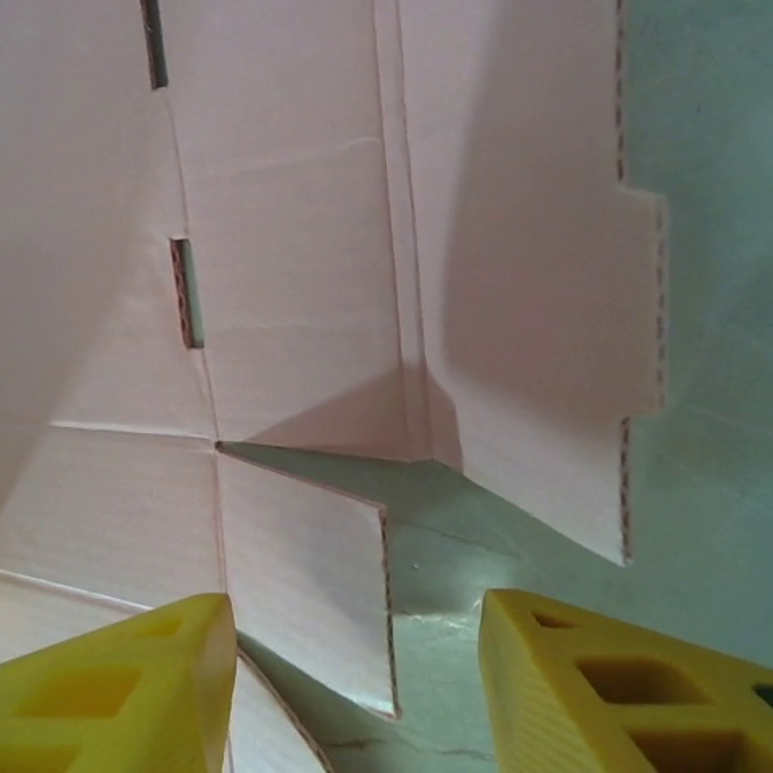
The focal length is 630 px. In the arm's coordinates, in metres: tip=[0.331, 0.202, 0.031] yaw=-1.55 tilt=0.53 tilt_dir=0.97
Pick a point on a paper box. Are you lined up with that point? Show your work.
Paper box: pixel (422, 272)
Where the gripper would land: (392, 585)
Gap right in the picture ≈ 0.005 m
Gap up in the picture ≈ 0.052 m
Picture right, in the arm's axes = (cos(yaw), sin(yaw)) = (cos(-1.55), sin(-1.55)) = (0.021, -1.000)
Picture up, in the arm's axes = (-sin(yaw), cos(yaw)) = (1.000, 0.021)
Move = gap right * picture right + gap up * picture up = 0.005 * (0.021, -1.000) + 0.052 * (1.000, 0.021) = (0.052, -0.004) m
New position = tip + move = (0.331, 0.202) + (0.052, -0.004) = (0.383, 0.198) m
Length of the move = sqrt(0.052^2 + (-0.004)^2) = 0.052 m
Lined up (within 0.02 m)? 0.052 >= 0.02, so no
